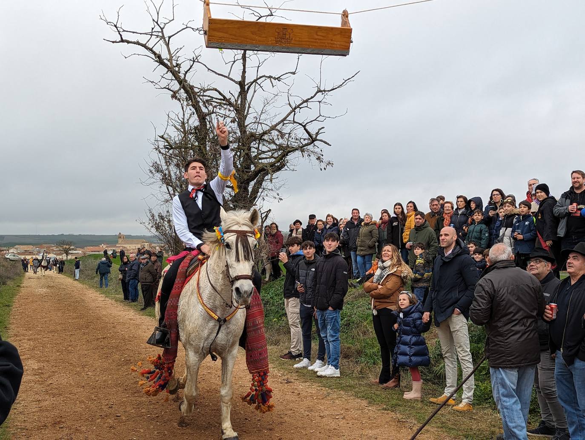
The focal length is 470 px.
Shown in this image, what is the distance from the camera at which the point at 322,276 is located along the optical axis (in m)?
9.05

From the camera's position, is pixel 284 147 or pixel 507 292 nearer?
pixel 507 292

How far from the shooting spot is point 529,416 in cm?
688

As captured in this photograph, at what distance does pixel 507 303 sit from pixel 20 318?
53.7 ft

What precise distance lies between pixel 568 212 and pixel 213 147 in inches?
452

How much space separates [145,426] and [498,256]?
5.11 m

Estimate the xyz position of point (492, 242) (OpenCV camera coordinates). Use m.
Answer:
(4.75, 0.55, 11.19)

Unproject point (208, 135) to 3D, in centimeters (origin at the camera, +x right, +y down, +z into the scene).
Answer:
(-304, -305, 1702)

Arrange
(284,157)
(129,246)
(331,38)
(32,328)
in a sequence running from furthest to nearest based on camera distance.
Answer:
(129,246)
(284,157)
(32,328)
(331,38)

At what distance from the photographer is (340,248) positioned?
16.6m

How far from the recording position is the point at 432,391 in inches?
316

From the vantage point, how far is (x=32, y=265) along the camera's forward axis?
5631 centimetres

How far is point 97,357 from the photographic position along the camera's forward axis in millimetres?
10664

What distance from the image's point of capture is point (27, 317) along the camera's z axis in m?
16.7

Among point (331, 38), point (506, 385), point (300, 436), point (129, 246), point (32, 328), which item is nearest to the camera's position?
point (506, 385)

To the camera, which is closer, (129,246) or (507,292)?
(507,292)

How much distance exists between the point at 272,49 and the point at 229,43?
2.23ft

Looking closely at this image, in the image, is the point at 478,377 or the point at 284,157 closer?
the point at 478,377

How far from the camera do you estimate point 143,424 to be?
21.4ft

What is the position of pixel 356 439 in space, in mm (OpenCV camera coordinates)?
(809, 2778, 5938)

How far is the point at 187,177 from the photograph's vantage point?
21.4 feet

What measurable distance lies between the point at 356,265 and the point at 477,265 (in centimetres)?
592

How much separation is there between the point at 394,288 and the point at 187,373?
13.1ft
